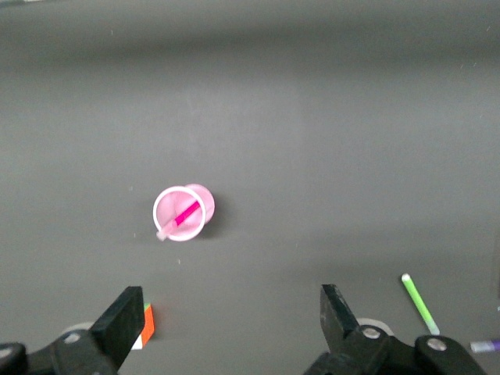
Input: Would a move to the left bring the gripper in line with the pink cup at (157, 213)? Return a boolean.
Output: True
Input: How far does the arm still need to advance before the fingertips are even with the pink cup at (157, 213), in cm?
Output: The approach depth from the fingertips to the pink cup at (157, 213) is about 34.6 centimeters.
